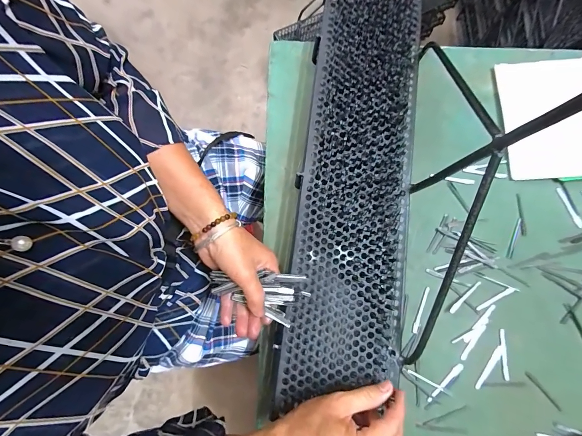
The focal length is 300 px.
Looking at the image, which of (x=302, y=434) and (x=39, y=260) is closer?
(x=39, y=260)

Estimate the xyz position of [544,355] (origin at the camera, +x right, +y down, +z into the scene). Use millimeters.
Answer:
(365, 198, 429)

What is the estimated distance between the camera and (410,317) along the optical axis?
1.411ft

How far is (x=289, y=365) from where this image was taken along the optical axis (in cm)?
35.2

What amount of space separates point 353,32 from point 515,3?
2.935ft

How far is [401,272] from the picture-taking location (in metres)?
0.371

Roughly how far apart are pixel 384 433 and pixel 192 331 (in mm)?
283

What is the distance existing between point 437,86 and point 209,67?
3.334 feet

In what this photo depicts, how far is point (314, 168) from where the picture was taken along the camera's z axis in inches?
15.56

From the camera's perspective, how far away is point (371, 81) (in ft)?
1.347

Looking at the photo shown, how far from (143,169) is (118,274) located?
9.7 cm

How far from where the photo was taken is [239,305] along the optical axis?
1.162 feet

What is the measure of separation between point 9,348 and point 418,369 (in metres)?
0.441

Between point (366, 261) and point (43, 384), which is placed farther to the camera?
point (366, 261)

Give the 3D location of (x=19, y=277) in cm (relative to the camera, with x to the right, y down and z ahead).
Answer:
(-17.0, 3.8, 18.7)

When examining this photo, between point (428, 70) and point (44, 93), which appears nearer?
point (44, 93)

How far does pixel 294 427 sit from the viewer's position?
0.287m

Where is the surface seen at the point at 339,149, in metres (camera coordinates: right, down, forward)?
(0.065, -0.091, 0.397)

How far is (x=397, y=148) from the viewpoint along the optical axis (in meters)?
0.395

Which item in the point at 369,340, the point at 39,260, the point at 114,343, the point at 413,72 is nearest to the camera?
the point at 39,260

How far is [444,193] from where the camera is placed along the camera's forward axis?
46.2cm

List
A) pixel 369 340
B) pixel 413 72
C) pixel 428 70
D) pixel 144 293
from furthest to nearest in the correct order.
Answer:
pixel 428 70, pixel 413 72, pixel 369 340, pixel 144 293

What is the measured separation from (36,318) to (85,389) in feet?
0.265
